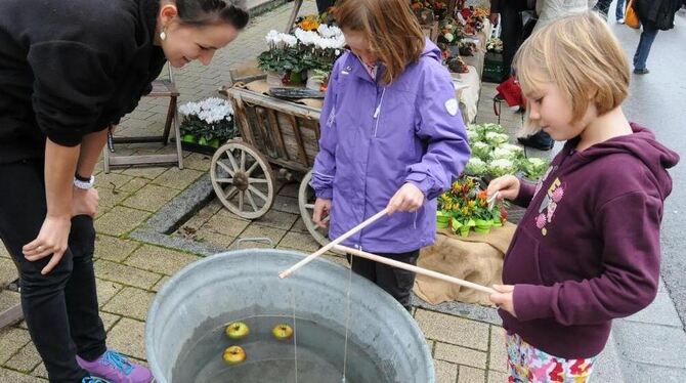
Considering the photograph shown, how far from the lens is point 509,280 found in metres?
1.60

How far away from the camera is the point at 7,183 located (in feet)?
5.33

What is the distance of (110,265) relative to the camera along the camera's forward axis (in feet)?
9.55

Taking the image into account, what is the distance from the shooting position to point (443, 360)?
251 cm

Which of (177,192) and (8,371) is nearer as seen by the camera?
(8,371)

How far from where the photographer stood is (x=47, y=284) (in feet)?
5.68

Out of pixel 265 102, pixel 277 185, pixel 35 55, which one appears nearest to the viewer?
pixel 35 55

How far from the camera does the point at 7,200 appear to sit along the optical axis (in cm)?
164

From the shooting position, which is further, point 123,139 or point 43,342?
point 123,139

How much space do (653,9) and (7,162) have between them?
8242 millimetres

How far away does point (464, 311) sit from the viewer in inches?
112

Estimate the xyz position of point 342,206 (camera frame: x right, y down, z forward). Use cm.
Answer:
(0, 5, 210)

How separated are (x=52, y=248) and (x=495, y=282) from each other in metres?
2.21

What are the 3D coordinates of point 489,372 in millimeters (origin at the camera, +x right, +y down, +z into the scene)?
(636, 782, 2455)

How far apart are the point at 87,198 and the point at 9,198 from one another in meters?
0.27

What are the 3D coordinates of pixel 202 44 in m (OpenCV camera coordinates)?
(-0.36, -0.38, 1.46)

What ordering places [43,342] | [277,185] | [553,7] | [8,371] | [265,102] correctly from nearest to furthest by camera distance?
[43,342] → [8,371] → [265,102] → [277,185] → [553,7]

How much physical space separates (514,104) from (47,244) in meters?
3.03

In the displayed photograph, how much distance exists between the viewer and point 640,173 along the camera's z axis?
1243 mm

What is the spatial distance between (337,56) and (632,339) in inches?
90.2

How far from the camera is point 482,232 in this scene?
10.2 ft

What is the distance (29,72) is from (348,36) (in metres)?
0.92
